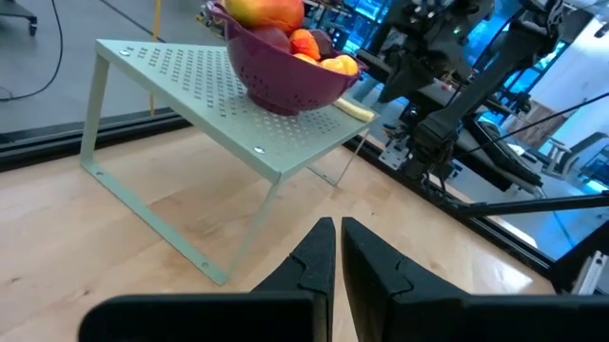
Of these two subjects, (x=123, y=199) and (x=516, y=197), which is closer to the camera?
(x=123, y=199)

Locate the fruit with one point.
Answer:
[271, 11]

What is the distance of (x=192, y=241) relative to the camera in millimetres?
339

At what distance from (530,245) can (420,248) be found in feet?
1.174

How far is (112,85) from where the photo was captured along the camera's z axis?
2.181m

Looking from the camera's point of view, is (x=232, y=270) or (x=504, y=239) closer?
(x=232, y=270)

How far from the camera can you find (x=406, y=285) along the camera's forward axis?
0.061 m

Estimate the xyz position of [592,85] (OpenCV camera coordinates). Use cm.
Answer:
(381.6, -119.3, 407.9)

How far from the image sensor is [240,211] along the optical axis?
41.1cm

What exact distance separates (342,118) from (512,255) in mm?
530

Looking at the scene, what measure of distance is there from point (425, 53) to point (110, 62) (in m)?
0.380

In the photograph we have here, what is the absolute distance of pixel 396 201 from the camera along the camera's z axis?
62.4 cm

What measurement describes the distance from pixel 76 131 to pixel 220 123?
0.237 m

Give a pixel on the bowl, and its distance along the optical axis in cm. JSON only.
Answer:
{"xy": [284, 85], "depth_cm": 28.2}

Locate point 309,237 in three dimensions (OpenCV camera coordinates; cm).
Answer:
(0.1, 1.8, 8.8)

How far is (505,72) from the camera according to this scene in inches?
23.82

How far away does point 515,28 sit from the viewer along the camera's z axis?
1.944 ft

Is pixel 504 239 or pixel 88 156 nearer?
pixel 88 156

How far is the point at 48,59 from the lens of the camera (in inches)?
81.70
